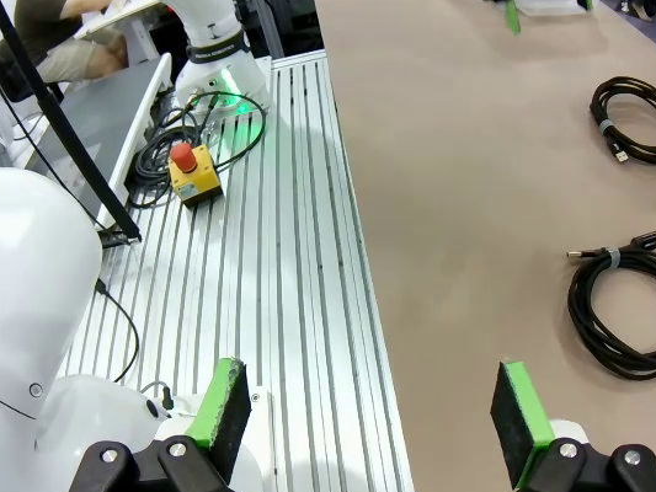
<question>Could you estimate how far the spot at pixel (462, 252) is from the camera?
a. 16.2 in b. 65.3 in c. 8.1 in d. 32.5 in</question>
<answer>a</answer>
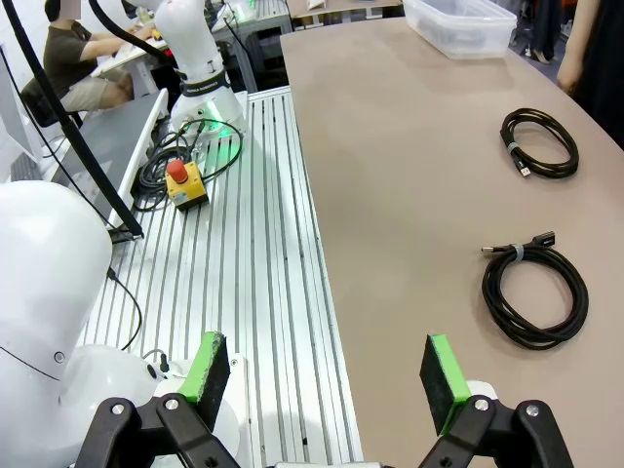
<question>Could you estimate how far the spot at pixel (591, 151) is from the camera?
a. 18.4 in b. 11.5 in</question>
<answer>a</answer>
